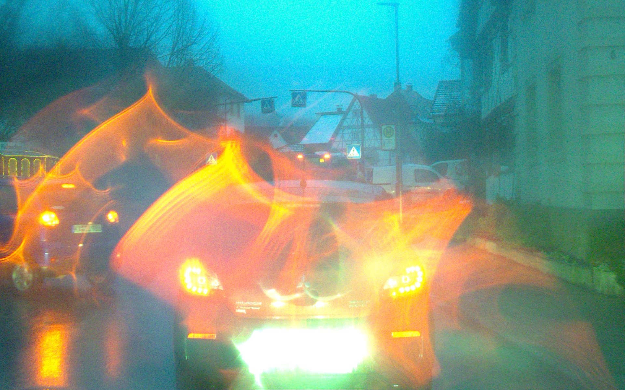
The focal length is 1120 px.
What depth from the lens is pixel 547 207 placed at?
17.9 metres

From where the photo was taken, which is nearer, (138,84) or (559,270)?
(559,270)

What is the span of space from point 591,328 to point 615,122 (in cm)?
459

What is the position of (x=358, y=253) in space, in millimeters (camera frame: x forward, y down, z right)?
(6395, 354, 274)

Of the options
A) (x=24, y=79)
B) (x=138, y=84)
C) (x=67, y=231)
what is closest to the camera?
(x=67, y=231)

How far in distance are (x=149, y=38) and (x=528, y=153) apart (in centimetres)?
2711

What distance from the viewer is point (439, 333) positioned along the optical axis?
635 cm

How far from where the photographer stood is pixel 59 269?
13781mm

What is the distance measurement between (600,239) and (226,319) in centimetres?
772

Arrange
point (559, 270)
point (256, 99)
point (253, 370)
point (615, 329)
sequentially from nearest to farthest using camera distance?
point (253, 370) → point (615, 329) → point (559, 270) → point (256, 99)

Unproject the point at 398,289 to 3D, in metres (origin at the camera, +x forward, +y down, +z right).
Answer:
(6.46, 0.57, 0.51)

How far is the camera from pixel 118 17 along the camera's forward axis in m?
45.3

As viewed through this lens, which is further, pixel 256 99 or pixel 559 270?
pixel 256 99

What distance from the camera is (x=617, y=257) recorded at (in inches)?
505

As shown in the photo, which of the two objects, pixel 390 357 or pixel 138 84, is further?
pixel 138 84

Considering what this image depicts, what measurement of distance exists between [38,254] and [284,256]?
329 inches

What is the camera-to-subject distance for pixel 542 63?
1931 cm

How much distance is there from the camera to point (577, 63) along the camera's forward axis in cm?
1584

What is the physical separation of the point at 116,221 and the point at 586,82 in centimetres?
664

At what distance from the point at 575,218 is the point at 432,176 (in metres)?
28.7

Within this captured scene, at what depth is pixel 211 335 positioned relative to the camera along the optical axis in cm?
633

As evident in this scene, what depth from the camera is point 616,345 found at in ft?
31.2

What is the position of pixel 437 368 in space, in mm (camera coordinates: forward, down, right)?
(6299, 996, 721)
